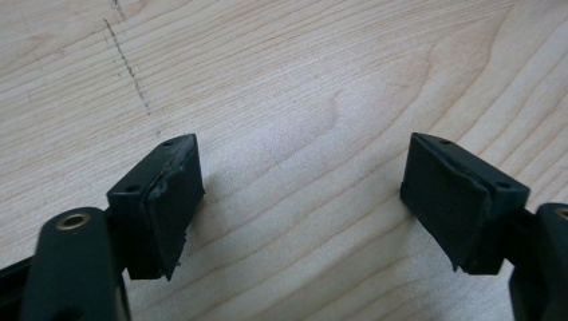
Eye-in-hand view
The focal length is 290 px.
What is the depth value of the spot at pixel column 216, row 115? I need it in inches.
Approximately 4.7 inches.
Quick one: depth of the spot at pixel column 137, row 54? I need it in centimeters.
Approximately 13.2 centimeters.
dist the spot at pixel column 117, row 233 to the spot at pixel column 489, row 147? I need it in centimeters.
Approximately 12.9 centimeters.
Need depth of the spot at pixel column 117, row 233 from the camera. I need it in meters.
Approximately 0.064 meters.
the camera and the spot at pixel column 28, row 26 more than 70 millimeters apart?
Yes.
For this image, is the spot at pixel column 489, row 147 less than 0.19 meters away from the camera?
Yes.
